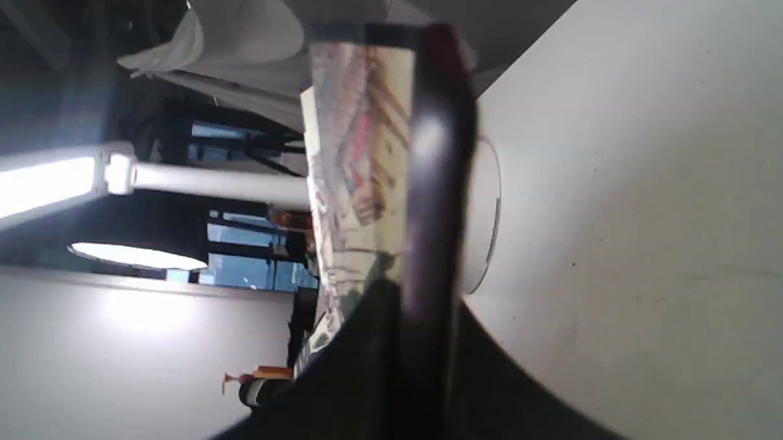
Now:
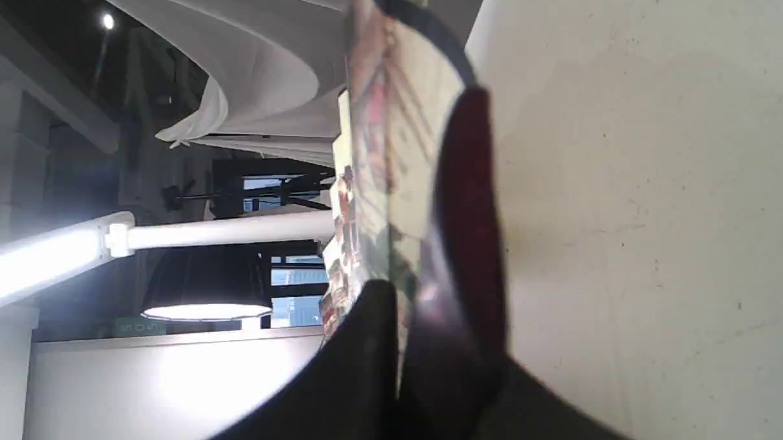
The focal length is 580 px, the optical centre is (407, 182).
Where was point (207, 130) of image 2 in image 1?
[174, 66]
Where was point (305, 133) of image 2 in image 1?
[275, 89]
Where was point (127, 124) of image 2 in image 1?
[81, 42]
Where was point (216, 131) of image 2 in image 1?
[184, 68]
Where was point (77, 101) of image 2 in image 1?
[31, 8]
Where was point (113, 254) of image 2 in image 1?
[110, 189]
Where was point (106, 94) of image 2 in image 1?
[64, 6]
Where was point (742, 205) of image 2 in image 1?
out of view
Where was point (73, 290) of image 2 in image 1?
out of view
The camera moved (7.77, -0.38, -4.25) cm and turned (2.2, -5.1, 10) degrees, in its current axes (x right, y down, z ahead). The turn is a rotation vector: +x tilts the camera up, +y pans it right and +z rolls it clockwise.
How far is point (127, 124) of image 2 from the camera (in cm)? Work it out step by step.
In image 1: (81, 42)
Lens distortion: small
Corrected for the turn = (81, 42) rotated by (-2.2, 5.1, -10) degrees = (131, 122)
Shift in x = 131 - 127 = 4 px, too small to triangulate
Depth by eye ≈ 567.1 cm
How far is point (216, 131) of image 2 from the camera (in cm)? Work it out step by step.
In image 1: (184, 68)
Lens distortion: small
Corrected for the turn = (184, 68) rotated by (-2.2, 5.1, -10) degrees = (229, 128)
Shift in x = 229 - 216 = 13 px
Pixels from centre = 229 - 407 = -178 px
Depth = (focal length * move right - pixels from centre * move ahead) / shift = (580 * 7.77 - (-178) * (-4.25)) / 13 = (4506.6 - 756.5) / 13 = 3750.1 / 13 = 288.5 cm
